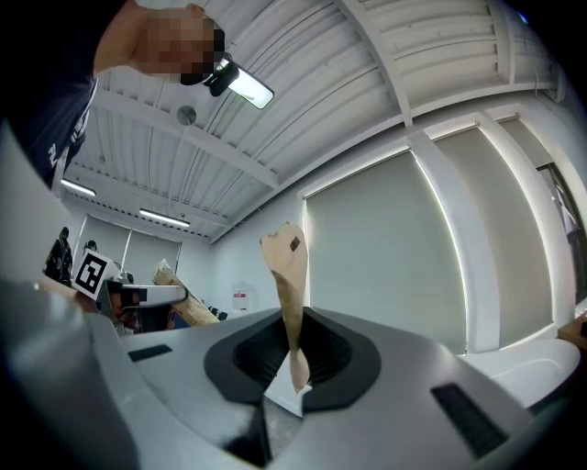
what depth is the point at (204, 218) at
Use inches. Approximately 119.5 inches.
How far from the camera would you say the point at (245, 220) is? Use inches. 126.2 inches, roughly.
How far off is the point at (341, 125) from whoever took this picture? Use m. 1.425 meters from the camera.
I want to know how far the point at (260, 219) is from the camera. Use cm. It's 273.8 centimeters away.
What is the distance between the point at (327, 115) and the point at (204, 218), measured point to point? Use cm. Roughly 330.5 centimeters.
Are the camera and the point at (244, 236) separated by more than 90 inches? Yes.
